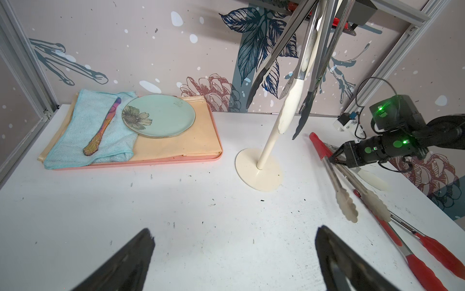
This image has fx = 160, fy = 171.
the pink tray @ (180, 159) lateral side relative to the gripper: left
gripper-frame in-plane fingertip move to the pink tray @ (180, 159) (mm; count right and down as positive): (-130, 134)
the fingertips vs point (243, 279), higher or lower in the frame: higher
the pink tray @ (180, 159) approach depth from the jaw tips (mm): 288
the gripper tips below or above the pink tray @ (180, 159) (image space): below
